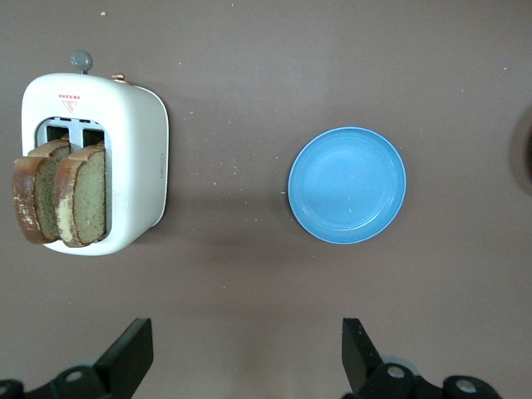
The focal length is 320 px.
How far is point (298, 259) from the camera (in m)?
0.587
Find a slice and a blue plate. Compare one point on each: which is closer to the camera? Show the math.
Slice: at (80, 176), depth ≈ 33.0 cm
Blue plate: at (347, 174), depth ≈ 54.8 cm
Depths: 33.0 < 54.8
Answer: slice
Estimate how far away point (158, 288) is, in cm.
59.2
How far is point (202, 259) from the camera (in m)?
0.582
